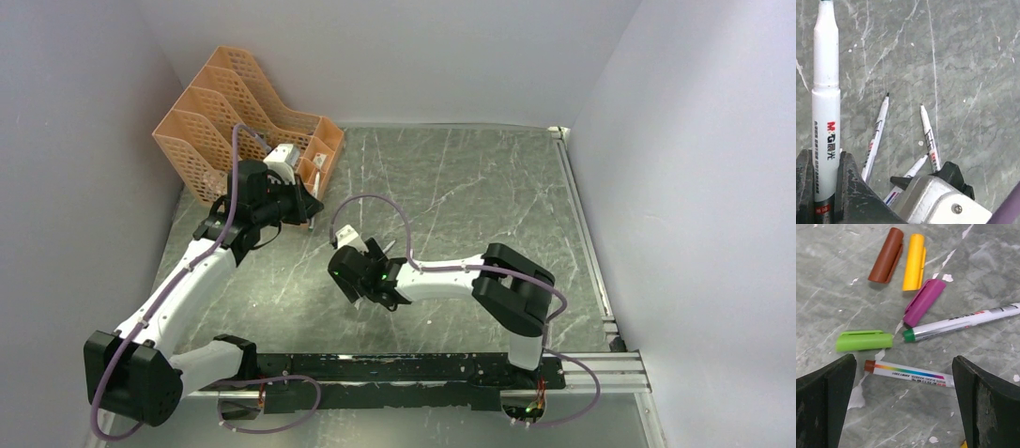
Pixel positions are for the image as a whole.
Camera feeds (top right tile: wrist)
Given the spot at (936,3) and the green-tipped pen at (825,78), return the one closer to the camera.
The green-tipped pen at (825,78) is nearer the lens.
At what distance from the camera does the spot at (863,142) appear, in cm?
I'd say 37.6cm.
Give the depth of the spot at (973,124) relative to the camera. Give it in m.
Its depth is about 0.476m.
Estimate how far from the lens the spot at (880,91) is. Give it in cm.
About 40.1cm from the camera.
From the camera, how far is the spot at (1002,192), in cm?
About 48.3cm.
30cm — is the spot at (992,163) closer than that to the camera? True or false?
false
